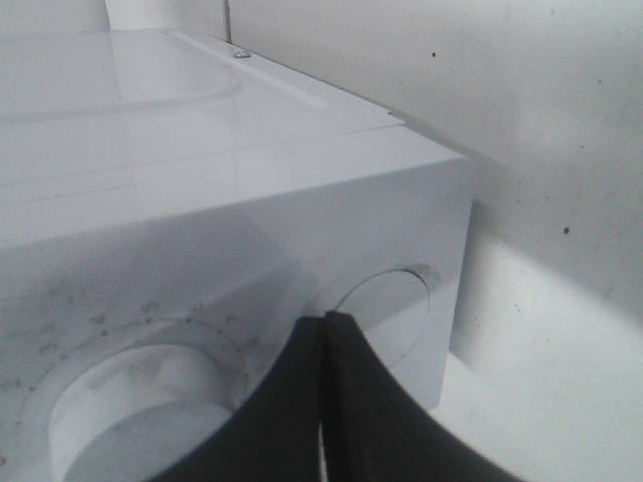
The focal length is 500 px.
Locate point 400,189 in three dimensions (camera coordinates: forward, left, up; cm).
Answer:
(12.1, -1.9, 0.8)

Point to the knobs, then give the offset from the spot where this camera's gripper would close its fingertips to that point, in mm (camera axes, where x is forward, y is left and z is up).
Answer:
(141,402), offset (-28, 33, -2)

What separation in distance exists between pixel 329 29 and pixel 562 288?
0.462 ft

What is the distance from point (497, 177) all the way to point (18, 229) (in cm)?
12.1

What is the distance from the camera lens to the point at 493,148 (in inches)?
5.77

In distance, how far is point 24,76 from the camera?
189 mm

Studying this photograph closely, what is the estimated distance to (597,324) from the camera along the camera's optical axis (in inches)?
5.06

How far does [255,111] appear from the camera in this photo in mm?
160

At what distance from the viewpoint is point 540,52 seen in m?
0.127

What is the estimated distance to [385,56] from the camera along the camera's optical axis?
18.3cm

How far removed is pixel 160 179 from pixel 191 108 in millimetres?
57

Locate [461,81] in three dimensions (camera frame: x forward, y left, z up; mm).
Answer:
(152, -42, 42)

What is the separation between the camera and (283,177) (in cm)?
11.3

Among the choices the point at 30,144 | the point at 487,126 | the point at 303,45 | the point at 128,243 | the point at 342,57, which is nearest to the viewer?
the point at 128,243

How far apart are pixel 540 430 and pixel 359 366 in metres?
0.094

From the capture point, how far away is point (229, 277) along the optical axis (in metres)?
0.107

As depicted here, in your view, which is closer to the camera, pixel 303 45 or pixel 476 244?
pixel 476 244

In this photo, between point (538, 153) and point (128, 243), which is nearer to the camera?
point (128, 243)
